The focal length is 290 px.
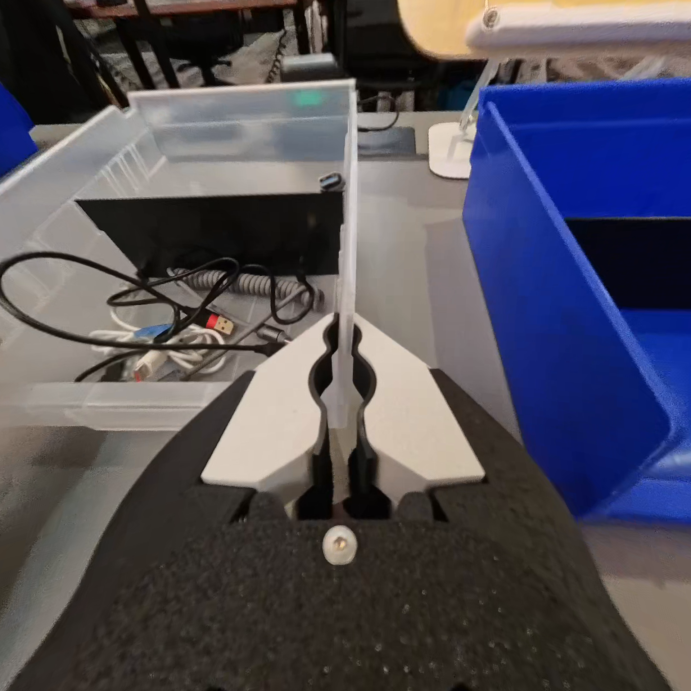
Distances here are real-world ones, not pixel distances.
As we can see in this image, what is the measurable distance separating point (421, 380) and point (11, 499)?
244mm

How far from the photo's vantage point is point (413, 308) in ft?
0.781

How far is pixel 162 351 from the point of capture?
0.193 meters

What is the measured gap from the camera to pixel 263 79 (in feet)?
9.702

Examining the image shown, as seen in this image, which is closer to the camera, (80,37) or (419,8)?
(419,8)

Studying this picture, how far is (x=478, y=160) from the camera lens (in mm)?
237

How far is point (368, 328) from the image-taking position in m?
0.117

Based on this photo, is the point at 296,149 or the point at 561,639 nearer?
the point at 561,639

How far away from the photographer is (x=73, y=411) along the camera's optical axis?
142mm

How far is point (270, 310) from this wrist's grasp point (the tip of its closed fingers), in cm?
9.9

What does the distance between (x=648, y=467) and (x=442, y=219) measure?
0.912 feet

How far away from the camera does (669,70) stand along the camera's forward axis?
255.4 centimetres

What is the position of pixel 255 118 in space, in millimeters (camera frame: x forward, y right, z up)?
(276, -86, 217)

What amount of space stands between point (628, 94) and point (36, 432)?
1.617 feet

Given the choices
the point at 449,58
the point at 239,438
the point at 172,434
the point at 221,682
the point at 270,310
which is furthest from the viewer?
the point at 449,58

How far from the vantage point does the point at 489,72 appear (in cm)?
29.2

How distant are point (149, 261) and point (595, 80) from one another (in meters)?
3.871

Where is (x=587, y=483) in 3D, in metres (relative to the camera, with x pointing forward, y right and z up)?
(0.112, 0.094, -0.053)

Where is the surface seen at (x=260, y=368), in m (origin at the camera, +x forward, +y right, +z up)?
(0.096, -0.028, -0.008)

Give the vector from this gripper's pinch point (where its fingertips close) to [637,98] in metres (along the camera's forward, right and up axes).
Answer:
(0.073, 0.228, 0.177)

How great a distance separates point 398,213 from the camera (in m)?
0.317

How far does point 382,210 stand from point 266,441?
0.311 metres

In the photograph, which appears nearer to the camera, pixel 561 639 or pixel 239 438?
pixel 561 639

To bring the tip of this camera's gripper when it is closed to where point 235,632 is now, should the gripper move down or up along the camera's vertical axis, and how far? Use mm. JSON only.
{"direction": "down", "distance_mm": 55}

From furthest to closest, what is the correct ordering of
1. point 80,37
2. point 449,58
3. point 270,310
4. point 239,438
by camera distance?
point 80,37 → point 449,58 → point 270,310 → point 239,438

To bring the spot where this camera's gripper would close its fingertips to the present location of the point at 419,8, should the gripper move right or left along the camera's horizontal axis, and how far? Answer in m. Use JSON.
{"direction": "right", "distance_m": 0.064}

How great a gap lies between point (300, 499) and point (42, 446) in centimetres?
17.3
